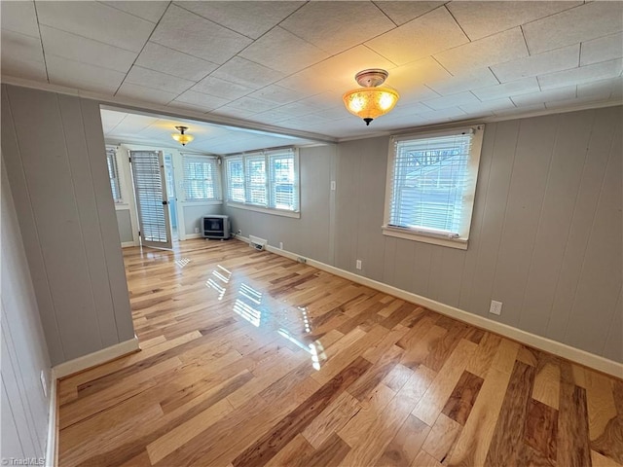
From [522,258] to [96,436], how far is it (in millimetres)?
3425

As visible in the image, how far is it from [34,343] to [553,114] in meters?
3.95

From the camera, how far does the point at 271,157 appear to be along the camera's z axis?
15.6ft

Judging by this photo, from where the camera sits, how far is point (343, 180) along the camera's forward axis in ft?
12.0

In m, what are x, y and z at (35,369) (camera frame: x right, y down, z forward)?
(-1.50, 0.74, 1.37)

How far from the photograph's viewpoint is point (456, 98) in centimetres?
184

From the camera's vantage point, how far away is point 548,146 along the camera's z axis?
6.84 ft

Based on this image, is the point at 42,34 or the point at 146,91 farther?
the point at 146,91

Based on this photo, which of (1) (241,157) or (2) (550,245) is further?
(1) (241,157)

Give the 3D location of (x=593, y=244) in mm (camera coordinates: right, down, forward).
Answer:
(2217, 88, 1979)

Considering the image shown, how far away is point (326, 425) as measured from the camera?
1549 millimetres

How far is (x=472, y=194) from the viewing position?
2.50 m

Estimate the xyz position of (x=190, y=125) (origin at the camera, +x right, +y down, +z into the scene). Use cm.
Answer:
(-165, -147, 343)

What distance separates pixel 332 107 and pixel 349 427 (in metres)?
2.31

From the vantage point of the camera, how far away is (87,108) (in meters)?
1.75

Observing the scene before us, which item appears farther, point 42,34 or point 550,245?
point 550,245

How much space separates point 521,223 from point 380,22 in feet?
7.27

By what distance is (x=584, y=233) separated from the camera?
6.57 ft

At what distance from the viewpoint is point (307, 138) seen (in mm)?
3232

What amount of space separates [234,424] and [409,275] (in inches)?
94.4

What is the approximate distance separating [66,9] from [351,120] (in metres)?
2.08

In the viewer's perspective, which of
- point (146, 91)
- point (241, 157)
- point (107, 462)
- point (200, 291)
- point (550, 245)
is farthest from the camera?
point (241, 157)

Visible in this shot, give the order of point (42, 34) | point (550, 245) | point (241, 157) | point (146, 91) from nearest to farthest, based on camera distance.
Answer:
point (42, 34) → point (146, 91) → point (550, 245) → point (241, 157)
